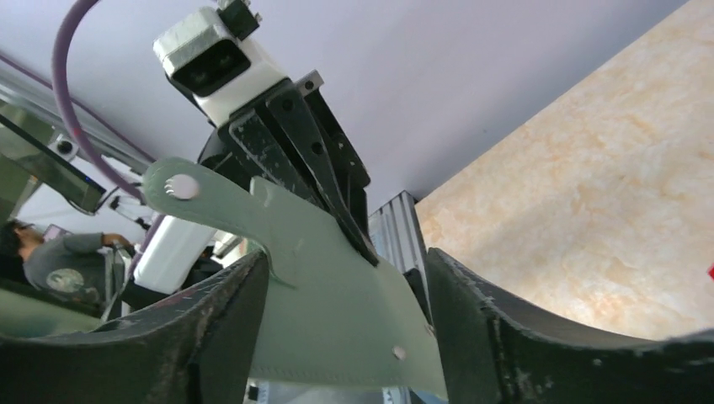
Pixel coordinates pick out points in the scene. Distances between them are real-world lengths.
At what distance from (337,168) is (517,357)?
0.688 ft

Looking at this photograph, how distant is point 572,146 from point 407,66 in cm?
29.9

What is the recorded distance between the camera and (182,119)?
0.67 metres

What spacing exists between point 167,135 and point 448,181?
55.3 cm

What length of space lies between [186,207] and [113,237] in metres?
3.06

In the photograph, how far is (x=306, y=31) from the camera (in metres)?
0.59

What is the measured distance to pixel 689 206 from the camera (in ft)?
1.34

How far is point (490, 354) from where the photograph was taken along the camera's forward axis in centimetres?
8.0

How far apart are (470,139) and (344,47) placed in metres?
0.31

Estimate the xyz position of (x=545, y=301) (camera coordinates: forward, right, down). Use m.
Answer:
(0.478, 0.248, 0.128)

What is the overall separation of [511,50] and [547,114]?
127 millimetres

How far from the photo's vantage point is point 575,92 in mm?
609

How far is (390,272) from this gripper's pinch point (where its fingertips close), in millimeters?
93

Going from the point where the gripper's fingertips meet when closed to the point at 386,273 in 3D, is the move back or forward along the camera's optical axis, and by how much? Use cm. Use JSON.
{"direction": "forward", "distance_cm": 7.8}

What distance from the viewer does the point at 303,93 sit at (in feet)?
0.80

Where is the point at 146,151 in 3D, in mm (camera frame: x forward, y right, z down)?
(711, -414, -104)

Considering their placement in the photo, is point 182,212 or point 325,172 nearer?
point 182,212

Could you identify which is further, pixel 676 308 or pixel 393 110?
pixel 393 110

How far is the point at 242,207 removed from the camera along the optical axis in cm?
16.2

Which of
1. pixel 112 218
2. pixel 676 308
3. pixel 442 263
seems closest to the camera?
pixel 442 263

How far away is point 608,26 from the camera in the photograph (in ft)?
1.97

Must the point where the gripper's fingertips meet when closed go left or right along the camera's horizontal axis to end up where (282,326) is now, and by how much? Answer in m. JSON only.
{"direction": "left", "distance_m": 0.026}

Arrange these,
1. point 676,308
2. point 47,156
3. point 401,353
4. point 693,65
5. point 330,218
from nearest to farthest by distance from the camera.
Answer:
point 401,353, point 330,218, point 676,308, point 693,65, point 47,156

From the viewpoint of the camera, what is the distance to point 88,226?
124.93 inches

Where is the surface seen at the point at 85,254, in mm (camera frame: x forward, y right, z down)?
(2501, -1888, 348)

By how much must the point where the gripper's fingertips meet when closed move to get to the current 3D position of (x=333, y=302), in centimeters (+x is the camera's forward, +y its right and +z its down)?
(2.6, -0.8, 2.7)
